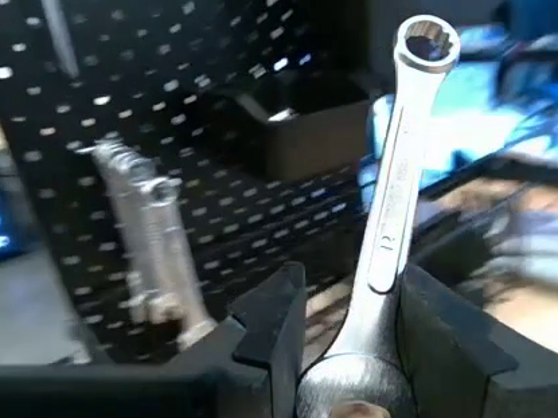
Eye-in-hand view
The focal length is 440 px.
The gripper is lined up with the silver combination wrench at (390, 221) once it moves 0.014 metres to the right and 0.016 metres up.
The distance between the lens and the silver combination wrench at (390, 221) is 0.107 metres.
